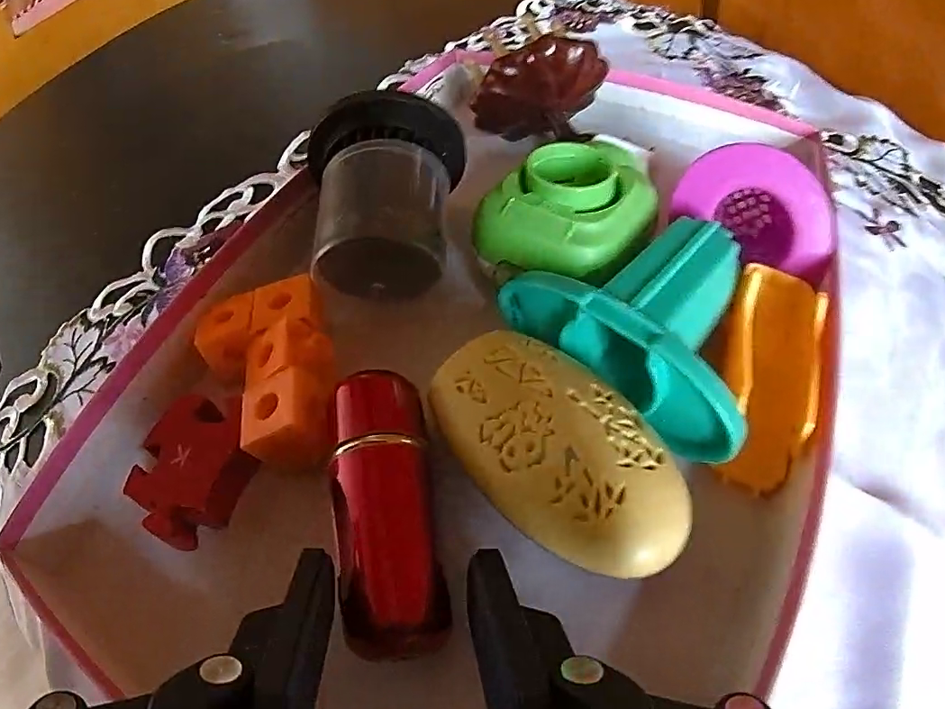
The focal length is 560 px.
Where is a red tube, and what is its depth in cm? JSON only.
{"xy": [387, 510], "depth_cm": 12.3}
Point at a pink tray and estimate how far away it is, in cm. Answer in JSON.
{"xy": [829, 366], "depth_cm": 11.4}
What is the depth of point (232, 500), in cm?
15.5
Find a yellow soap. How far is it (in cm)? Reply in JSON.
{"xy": [561, 451], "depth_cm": 11.8}
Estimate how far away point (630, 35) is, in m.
0.288
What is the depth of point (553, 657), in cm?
8.1
